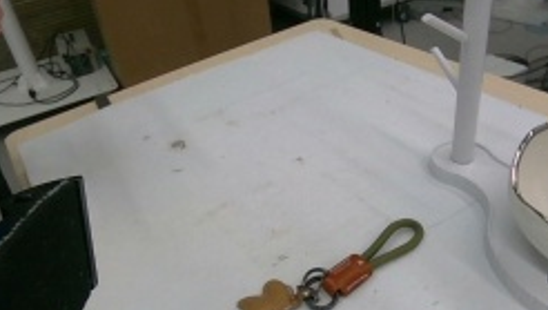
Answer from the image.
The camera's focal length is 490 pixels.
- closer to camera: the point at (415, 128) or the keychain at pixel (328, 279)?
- The keychain at pixel (328, 279)
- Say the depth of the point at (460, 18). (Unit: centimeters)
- 247.5cm
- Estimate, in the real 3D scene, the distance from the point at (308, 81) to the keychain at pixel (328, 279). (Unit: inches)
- 14.8in
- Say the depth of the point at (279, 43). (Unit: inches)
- 33.0in
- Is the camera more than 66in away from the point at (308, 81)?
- No
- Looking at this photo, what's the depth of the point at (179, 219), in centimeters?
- 46.8cm
